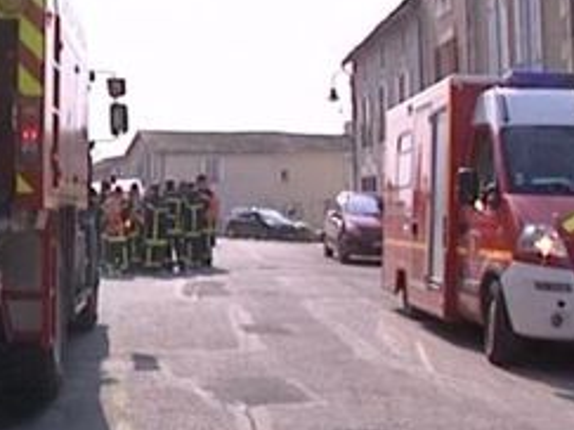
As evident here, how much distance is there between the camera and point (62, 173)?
30.2 ft

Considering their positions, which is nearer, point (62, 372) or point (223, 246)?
point (62, 372)

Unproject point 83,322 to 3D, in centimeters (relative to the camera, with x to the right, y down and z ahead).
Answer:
(-208, 111, 1383)

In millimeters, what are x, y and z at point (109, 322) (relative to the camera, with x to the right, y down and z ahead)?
(-1969, 1201, 15020)

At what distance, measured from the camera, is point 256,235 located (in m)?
56.7

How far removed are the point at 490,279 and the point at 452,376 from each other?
145cm

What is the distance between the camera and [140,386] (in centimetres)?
1028

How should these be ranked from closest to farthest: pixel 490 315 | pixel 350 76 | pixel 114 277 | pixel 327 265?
pixel 490 315 < pixel 114 277 < pixel 327 265 < pixel 350 76

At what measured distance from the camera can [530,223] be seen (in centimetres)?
1177

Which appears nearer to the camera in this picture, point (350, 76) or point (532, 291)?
point (532, 291)

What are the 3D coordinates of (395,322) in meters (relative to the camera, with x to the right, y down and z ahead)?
(1.21, 1.21, 15.62)

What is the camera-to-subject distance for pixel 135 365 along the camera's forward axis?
11.5m

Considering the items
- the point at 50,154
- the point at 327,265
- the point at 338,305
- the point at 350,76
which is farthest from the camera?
the point at 350,76

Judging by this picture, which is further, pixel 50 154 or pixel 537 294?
pixel 537 294

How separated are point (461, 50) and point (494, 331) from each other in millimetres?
22652

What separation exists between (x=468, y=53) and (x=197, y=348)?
21.8 meters

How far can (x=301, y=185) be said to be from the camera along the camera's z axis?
78467 millimetres

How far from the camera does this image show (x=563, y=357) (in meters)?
12.8

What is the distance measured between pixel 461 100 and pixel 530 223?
7.32 feet

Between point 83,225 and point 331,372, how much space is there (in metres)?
3.00

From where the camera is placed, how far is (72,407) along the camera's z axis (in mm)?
9210

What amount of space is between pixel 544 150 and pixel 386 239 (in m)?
5.42

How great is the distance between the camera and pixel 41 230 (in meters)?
7.99
